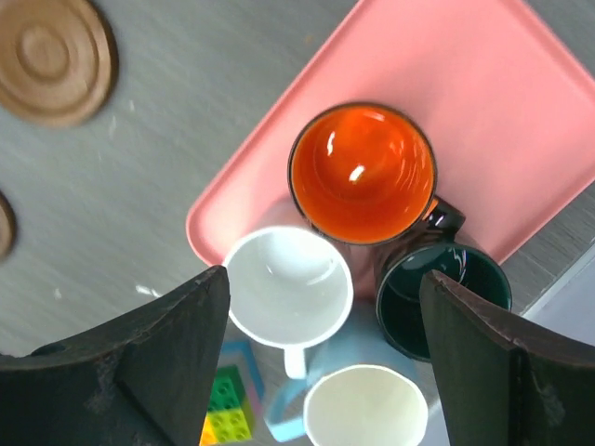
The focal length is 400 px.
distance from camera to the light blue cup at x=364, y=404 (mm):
286
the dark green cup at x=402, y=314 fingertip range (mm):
179
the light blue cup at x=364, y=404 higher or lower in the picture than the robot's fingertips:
lower
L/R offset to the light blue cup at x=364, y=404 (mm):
27 to the right
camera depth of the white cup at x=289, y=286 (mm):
344
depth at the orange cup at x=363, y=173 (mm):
320
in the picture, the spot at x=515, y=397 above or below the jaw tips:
below
